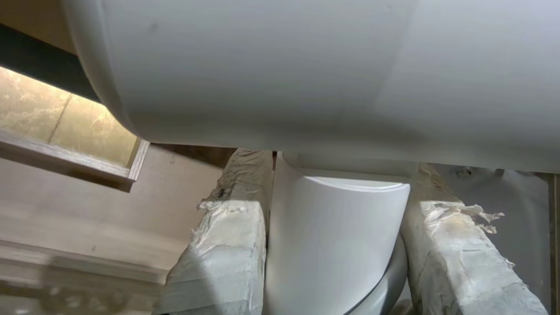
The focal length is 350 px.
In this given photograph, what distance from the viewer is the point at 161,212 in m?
0.809

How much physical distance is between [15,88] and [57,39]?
50.5cm

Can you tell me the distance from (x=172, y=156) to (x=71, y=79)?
0.875 feet

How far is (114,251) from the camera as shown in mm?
748

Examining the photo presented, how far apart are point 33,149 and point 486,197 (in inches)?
42.84

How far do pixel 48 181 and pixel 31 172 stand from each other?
3.2 cm

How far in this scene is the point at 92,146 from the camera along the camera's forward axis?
3.277 feet

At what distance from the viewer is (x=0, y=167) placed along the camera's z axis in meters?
0.685

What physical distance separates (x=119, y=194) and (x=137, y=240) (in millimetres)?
107

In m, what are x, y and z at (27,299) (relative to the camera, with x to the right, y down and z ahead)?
(-0.602, 0.341, 0.865)

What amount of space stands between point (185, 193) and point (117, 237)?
6.61 inches

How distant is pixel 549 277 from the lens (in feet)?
2.968

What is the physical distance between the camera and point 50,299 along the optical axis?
885 mm

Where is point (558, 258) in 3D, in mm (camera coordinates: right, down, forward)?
(818, 296, 970)

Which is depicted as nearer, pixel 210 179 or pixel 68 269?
pixel 68 269

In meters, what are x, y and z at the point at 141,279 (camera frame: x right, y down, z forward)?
(-0.270, 0.239, 0.701)

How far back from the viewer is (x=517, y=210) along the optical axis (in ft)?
3.105

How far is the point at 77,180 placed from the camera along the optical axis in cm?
74.3

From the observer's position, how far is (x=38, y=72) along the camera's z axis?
0.777m

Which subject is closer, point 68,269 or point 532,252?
point 68,269
